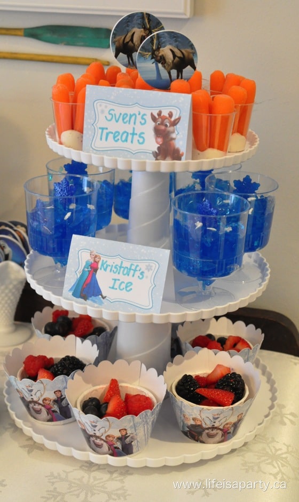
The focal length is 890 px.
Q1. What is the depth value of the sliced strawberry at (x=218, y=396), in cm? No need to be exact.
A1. 75

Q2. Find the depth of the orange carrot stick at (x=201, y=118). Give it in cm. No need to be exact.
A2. 69

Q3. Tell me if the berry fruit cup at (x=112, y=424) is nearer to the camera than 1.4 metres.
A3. yes

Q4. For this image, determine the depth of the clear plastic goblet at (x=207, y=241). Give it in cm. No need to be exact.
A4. 72

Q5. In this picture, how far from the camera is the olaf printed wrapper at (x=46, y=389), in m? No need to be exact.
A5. 0.76

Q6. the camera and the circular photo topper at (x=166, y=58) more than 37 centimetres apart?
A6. yes

